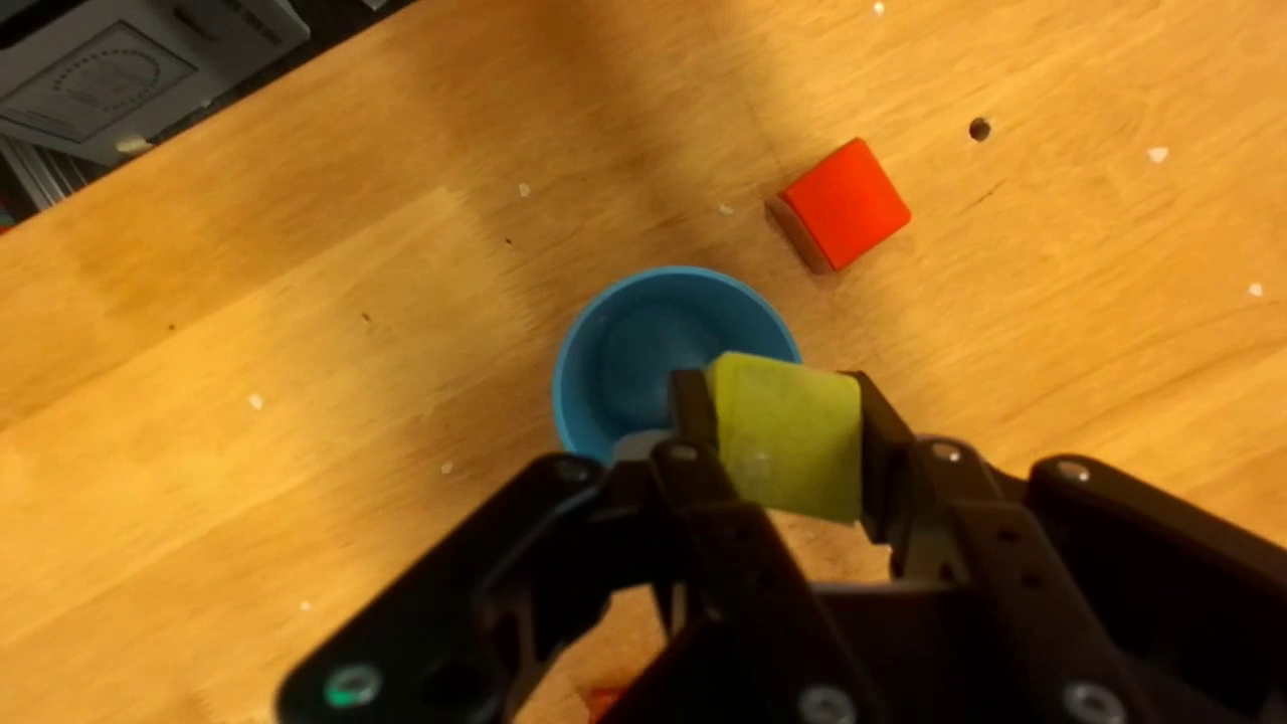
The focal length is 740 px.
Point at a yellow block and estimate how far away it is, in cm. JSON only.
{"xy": [794, 457], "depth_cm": 14.8}
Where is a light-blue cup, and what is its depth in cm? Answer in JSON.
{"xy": [618, 367], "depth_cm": 30.9}
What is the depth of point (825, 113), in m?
0.325
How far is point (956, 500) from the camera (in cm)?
10.7
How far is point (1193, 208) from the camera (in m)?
0.331
